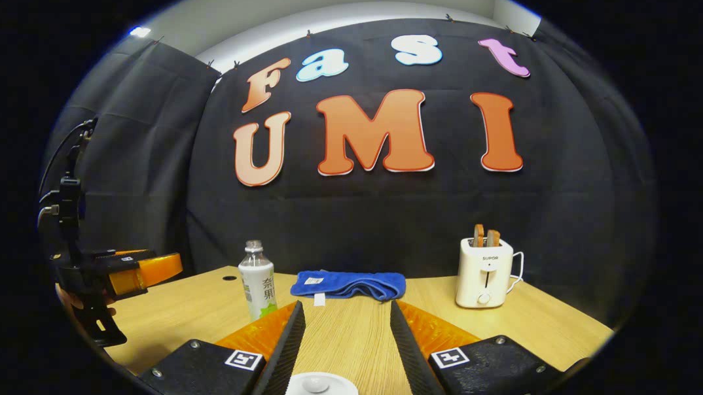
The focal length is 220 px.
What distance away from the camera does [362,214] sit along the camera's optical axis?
0.59 metres

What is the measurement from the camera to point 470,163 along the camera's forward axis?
0.50 meters

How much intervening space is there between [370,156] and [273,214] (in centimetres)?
38.0

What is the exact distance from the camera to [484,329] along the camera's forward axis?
245 mm

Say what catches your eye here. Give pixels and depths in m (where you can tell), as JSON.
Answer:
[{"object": "white toaster", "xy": [485, 272], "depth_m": 0.321}, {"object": "tabletop", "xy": [552, 331]}, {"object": "folded blue cloth", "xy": [347, 283], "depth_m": 0.495}]

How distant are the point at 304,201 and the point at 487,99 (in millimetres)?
681

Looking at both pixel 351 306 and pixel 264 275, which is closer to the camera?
pixel 264 275

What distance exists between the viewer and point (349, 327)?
338 mm

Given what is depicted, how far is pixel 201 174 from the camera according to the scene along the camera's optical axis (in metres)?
0.78

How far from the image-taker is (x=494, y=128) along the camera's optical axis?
46.2cm

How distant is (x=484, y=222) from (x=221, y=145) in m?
1.01

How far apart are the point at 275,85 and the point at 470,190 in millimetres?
802

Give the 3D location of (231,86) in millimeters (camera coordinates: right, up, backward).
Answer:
(-587, 646, -776)

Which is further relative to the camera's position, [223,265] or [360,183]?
[223,265]

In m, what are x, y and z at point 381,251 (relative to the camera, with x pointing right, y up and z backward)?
(0.089, -0.176, -0.581)

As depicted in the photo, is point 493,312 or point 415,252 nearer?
point 493,312

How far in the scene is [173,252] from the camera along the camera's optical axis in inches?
27.20

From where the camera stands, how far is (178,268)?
192 millimetres
